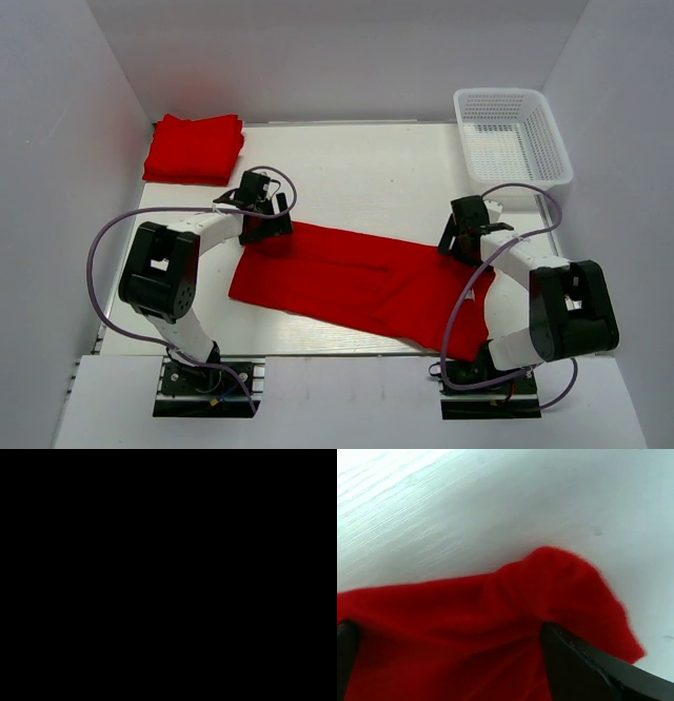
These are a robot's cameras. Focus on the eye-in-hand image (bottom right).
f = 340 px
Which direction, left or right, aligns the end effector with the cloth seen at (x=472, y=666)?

Confirmed: right.

